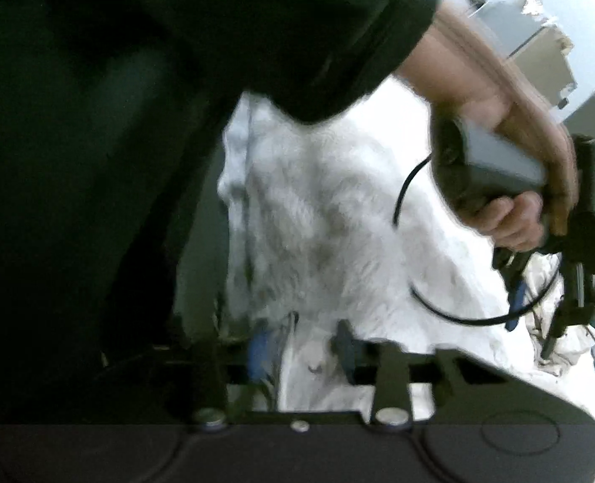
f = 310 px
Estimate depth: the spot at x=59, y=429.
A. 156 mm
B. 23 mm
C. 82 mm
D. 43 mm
D
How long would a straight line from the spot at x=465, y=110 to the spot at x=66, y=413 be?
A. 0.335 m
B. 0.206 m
B
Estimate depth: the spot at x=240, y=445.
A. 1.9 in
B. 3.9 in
A
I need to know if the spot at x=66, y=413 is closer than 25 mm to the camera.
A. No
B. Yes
A
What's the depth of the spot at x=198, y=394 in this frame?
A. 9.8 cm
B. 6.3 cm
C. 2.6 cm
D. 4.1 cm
B
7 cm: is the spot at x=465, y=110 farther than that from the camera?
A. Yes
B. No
A
